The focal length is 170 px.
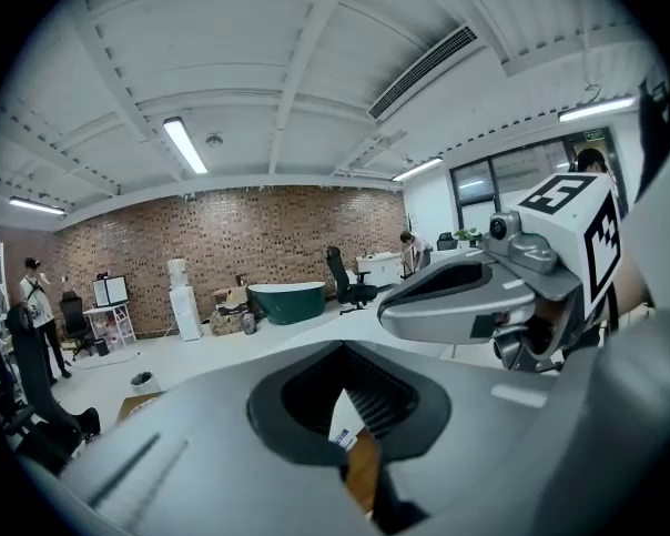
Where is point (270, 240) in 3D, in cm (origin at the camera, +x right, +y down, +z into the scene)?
(-129.8, -54.9, 321.7)

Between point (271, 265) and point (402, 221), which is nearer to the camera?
point (271, 265)

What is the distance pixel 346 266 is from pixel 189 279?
3218 millimetres

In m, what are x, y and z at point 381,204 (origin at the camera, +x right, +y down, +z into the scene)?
(1.311, -1.815, 4.505)

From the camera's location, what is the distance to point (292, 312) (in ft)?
8.53

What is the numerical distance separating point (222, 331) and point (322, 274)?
2.19 metres

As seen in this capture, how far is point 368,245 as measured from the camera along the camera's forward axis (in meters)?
4.18

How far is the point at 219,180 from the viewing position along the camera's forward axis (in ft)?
8.71

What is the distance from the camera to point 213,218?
9.079 ft

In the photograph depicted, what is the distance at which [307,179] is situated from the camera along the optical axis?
11.012 feet

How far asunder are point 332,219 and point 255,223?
5.552 ft

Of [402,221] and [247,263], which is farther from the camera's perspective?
[402,221]

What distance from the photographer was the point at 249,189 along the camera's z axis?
3072mm

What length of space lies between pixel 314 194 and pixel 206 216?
2.32m

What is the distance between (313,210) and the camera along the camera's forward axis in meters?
3.64

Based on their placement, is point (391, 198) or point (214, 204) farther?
point (391, 198)

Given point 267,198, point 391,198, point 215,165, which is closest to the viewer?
point 215,165

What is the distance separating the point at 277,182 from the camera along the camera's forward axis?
10.183 feet

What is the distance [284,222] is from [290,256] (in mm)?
733

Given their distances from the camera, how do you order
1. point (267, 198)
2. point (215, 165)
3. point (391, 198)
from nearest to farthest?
point (215, 165)
point (267, 198)
point (391, 198)

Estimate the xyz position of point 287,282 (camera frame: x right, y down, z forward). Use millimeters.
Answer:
(-942, 290, 3295)

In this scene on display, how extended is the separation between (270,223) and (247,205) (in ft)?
1.92

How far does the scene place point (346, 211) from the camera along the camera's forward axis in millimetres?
3996
